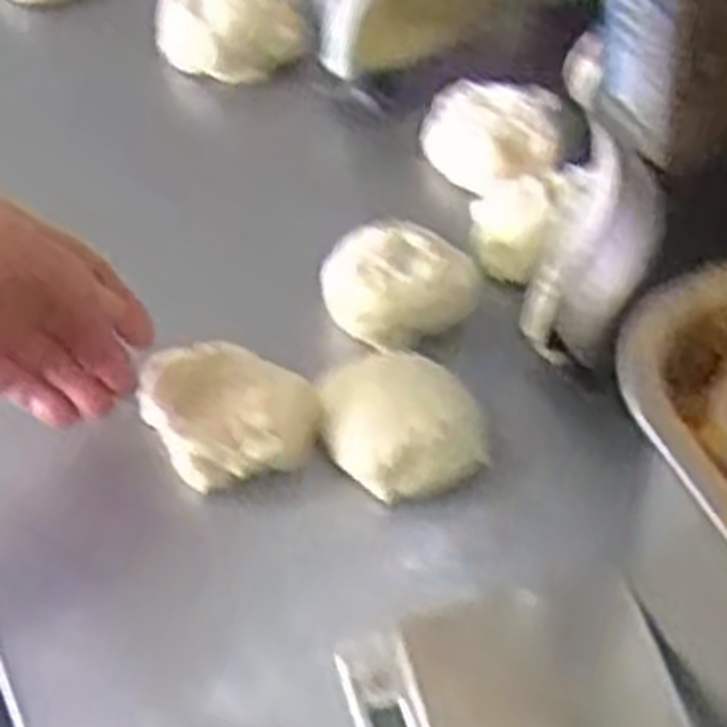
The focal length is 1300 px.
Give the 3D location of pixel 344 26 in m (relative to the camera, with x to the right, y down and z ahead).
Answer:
(-0.009, -0.173, 0.703)

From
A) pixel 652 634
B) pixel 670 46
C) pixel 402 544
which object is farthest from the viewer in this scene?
pixel 402 544

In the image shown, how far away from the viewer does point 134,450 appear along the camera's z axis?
2.019ft

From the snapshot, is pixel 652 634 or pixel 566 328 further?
pixel 566 328

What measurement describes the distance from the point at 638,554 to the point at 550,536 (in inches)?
1.61

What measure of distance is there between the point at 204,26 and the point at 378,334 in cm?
22.4

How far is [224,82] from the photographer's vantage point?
75.4cm

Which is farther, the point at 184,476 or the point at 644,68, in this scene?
the point at 184,476

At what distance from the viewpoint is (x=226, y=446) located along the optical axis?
0.57 m

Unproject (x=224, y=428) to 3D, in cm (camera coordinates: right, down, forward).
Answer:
(-6.0, 2.9, 56.7)

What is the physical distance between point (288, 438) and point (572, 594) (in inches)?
5.47

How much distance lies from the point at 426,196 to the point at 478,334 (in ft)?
0.34

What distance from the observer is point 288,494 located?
0.59 meters

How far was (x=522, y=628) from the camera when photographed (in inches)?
21.47

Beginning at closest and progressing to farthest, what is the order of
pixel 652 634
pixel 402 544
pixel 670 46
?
pixel 670 46
pixel 652 634
pixel 402 544

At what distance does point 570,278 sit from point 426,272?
0.07 meters

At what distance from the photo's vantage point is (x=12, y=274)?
1.648 feet

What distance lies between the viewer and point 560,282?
1.914ft

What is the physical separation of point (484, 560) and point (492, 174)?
215mm

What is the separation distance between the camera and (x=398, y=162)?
0.73m

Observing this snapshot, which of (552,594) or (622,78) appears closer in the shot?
(622,78)

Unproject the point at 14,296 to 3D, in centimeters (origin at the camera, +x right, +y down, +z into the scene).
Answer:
(-13.6, -2.5, 52.1)

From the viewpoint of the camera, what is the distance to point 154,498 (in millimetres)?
606
